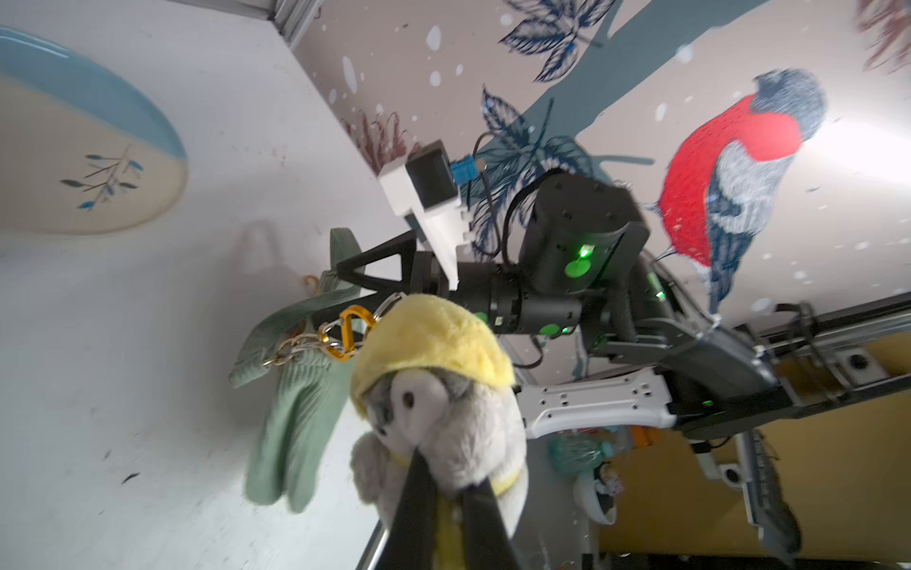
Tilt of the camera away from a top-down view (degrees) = 58
